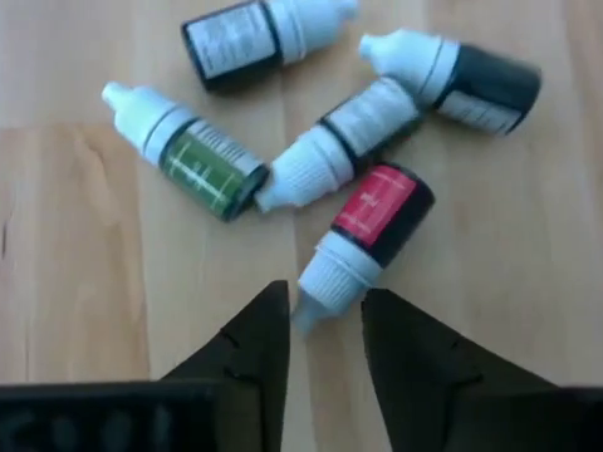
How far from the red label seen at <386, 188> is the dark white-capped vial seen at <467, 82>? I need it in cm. 3.6 cm.
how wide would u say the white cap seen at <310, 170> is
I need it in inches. 0.6 in.
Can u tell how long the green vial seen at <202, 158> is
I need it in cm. 4.9 cm.
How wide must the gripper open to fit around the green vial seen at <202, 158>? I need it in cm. 1.6 cm.
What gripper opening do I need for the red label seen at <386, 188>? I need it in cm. 1.1 cm.
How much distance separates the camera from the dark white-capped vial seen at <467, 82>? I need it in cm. 10.6 cm.
